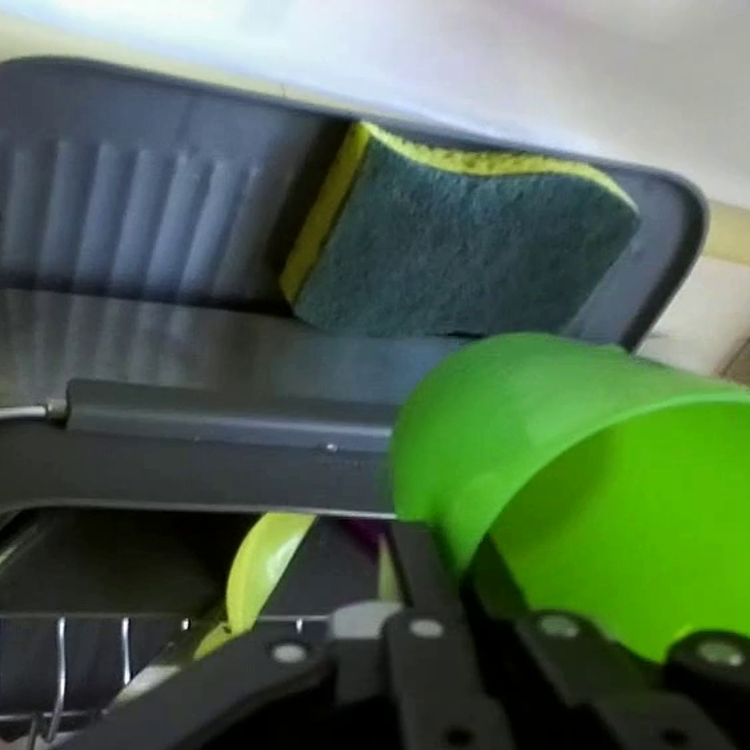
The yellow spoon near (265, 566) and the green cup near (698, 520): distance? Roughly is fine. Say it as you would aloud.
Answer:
fourteen centimetres
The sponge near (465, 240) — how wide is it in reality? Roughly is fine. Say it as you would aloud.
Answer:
seven centimetres
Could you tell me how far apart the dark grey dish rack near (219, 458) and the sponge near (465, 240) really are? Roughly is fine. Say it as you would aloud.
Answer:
thirteen centimetres
